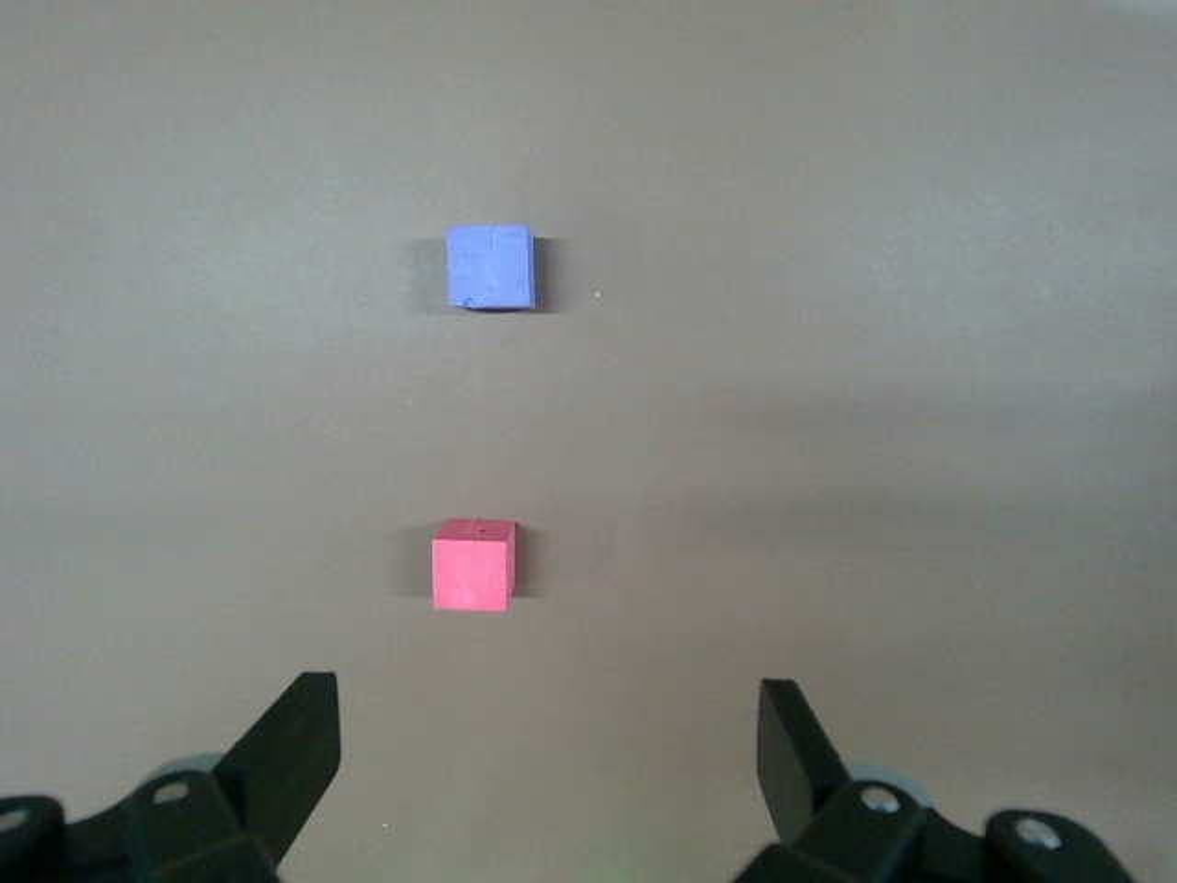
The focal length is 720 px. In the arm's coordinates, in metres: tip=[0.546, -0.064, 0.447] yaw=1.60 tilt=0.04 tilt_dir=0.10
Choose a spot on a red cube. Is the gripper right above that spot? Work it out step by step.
Red cube: pixel (475, 563)
Going straight down, the gripper lands at: (581, 454)
Error right in the picture ≈ -0.085 m
Error up in the picture ≈ -0.080 m
Picture right, in the arm's axes = (cos(yaw), sin(yaw)) = (cos(1.60), sin(1.60)) = (-0.029, 1.000)
Picture up, in the arm's axes = (-sin(yaw), cos(yaw)) = (-1.000, -0.029)
Move = error right · picture right + error up · picture up = -0.085 · (-0.029, 1.000) + (-0.080) · (-1.000, -0.029) = (0.082, -0.083) m
Target = tip + move = (0.546, -0.064) + (0.082, -0.083) = (0.628, -0.147) m
Length of the move = √(0.082² + (-0.083)²) = 0.117 m
Lined up (within 0.02 m)? 0.117 ≥ 0.02, so no
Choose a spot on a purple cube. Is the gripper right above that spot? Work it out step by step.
Purple cube: pixel (490, 269)
Going straight down, the gripper lands at: (581, 454)
Error right in the picture ≈ -0.064 m
Error up in the picture ≈ 0.150 m
Picture right, in the arm's axes = (cos(yaw), sin(yaw)) = (cos(1.60), sin(1.60)) = (-0.029, 1.000)
Picture up, in the arm's axes = (-sin(yaw), cos(yaw)) = (-1.000, -0.029)
Move = error right · picture right + error up · picture up = -0.064 · (-0.029, 1.000) + 0.150 · (-1.000, -0.029) = (-0.148, -0.068) m
Target = tip + move = (0.546, -0.064) + (-0.148, -0.068) = (0.398, -0.132) m
Length of the move = √((-0.148)² + (-0.068)²) = 0.163 m
Lined up (within 0.02 m)? 0.163 ≥ 0.02, so no
